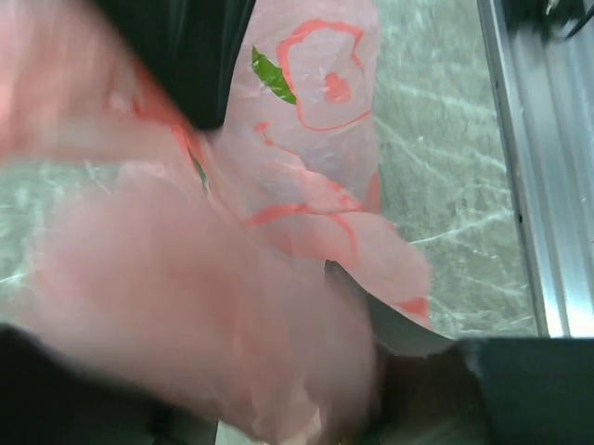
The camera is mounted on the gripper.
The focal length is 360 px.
For the spot at (522, 91) versus the spot at (352, 69), closer to the camera is the spot at (352, 69).
The range from the camera to the spot at (256, 101) is nineteen centimetres.
The distance from the camera to the spot at (301, 116) is twenty centimetres.
The camera sees the spot at (465, 301) at a depth of thirty-one centimetres.
As far as I can tell, the spot at (81, 168) is thirty-four centimetres from the camera.
From the lens, the spot at (227, 33) is about fourteen centimetres away.
From the spot at (522, 91) to the spot at (301, 116) it is twenty-five centimetres.
